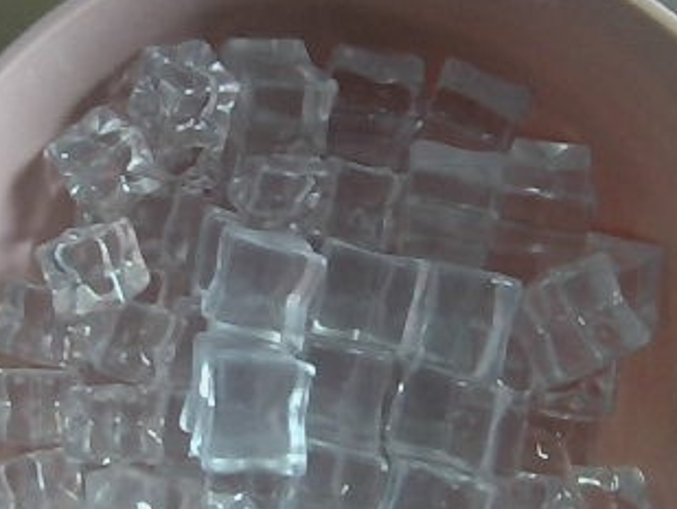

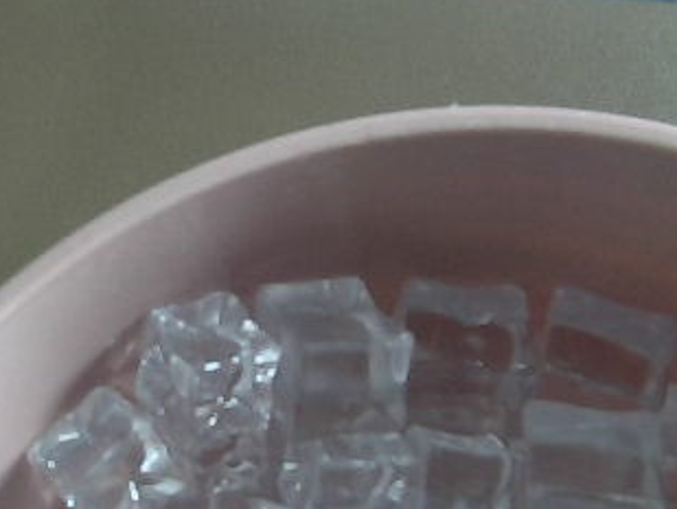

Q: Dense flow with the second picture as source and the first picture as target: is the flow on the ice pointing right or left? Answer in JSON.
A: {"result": "left"}
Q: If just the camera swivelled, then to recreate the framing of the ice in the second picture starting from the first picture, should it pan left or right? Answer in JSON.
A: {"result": "left"}
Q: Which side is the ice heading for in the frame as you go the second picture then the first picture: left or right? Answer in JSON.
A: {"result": "left"}
